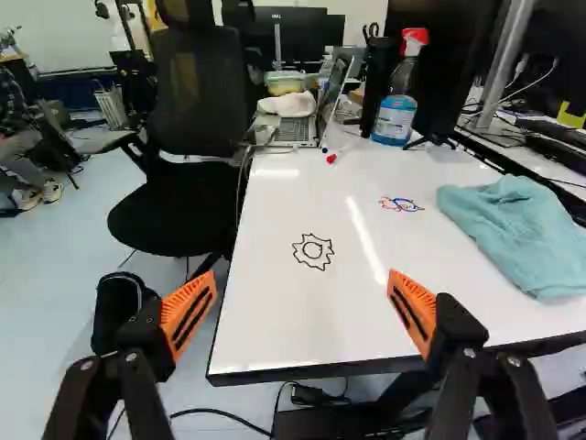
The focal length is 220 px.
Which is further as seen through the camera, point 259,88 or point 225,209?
point 259,88

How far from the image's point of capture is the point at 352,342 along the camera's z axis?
0.717ft

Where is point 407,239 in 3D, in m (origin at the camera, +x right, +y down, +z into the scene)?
(0.167, 0.017, 0.339)

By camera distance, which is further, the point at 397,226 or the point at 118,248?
the point at 118,248

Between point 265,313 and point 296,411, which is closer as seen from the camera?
point 265,313

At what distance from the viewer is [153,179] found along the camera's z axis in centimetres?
89.1

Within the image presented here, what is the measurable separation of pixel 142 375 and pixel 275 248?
0.233 m

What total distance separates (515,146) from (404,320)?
2.689ft

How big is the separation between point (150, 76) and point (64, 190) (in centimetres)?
150.6

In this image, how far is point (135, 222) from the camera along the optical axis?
748 millimetres

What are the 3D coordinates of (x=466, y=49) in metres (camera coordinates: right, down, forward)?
(0.342, -0.368, 0.436)

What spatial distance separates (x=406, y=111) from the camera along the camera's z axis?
59.4 centimetres

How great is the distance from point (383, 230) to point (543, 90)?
72.5 centimetres

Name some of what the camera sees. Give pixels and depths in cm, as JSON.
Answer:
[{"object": "black gear-like drawing", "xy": [313, 250], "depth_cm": 32.0}, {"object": "spray bottle", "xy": [396, 120], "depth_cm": 61.4}, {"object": "red cap", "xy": [331, 159], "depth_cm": 55.4}, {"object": "white table", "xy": [285, 340], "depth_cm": 22.0}, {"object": "laptop", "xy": [295, 131], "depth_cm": 70.6}, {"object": "green towel", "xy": [517, 234], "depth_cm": 32.0}]

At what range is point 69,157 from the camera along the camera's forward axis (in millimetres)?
2189

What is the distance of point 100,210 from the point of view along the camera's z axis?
1.707 meters

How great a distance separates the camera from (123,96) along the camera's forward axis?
8.993 ft

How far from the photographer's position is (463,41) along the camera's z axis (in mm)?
441
